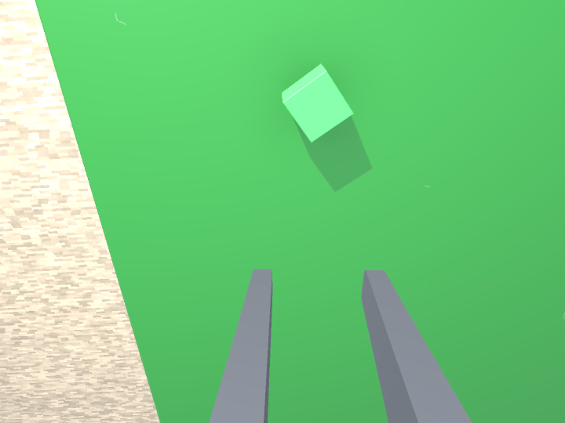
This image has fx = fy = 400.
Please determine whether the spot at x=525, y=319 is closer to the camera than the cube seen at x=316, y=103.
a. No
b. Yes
a
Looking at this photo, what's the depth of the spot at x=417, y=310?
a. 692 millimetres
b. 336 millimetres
b
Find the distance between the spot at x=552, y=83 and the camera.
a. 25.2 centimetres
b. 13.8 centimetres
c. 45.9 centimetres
a
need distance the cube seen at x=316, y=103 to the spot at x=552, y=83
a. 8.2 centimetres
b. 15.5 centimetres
b
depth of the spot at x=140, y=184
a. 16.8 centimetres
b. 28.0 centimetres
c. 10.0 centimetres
b
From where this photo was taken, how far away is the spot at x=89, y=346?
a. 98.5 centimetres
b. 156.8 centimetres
b
